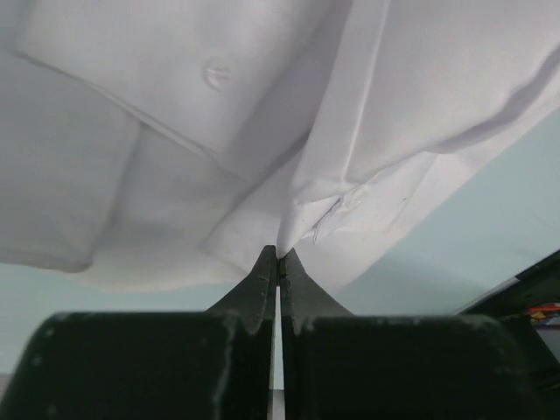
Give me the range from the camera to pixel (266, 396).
Roughly 6.9 cm.
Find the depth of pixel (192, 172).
Estimated at 15.6 cm.
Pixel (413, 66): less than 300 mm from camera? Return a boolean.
true
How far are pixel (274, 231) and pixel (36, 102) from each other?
It comes to 12.1 cm.
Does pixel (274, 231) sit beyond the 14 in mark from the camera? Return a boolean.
false
